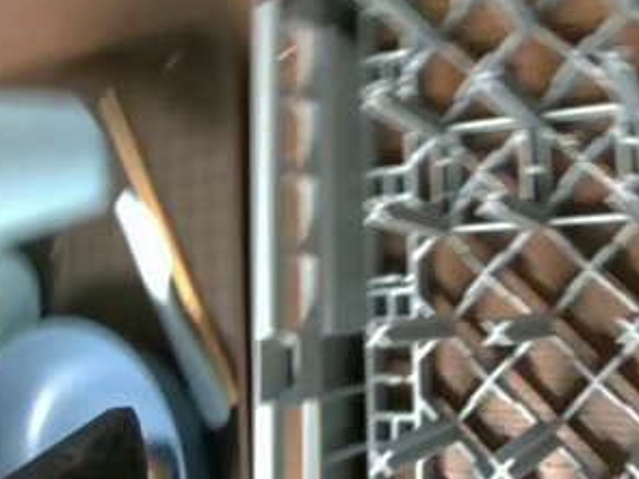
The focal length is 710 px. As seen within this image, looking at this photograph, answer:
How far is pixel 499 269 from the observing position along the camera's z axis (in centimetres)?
36.3

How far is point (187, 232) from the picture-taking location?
0.481 m

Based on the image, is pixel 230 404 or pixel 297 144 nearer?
pixel 297 144

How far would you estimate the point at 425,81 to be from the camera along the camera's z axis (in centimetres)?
39.6

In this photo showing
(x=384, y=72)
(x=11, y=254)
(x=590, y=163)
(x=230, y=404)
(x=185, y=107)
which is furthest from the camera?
(x=11, y=254)

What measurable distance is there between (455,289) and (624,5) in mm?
172

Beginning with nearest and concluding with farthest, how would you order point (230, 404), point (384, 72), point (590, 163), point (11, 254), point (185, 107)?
point (590, 163) → point (384, 72) → point (230, 404) → point (185, 107) → point (11, 254)

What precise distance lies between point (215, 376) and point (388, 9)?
0.245 metres

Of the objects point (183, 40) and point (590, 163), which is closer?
point (590, 163)

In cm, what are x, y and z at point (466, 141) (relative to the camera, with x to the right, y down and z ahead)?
(8.1, -5.4, 37.8)

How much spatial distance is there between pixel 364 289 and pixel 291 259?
6.4cm

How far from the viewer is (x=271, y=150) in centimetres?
33.3

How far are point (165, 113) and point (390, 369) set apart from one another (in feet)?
0.786

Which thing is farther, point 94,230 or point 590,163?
point 94,230

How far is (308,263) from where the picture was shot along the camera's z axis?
352mm

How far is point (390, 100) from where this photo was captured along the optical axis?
0.365m

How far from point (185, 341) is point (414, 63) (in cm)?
22.8

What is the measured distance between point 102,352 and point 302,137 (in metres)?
0.210

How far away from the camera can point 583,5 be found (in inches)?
13.80

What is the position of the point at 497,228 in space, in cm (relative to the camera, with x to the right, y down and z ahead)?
(9.3, -0.6, 36.0)

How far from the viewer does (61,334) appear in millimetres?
475

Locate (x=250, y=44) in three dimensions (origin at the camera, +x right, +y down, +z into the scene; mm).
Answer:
(-44, -129, 469)

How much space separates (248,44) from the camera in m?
0.470
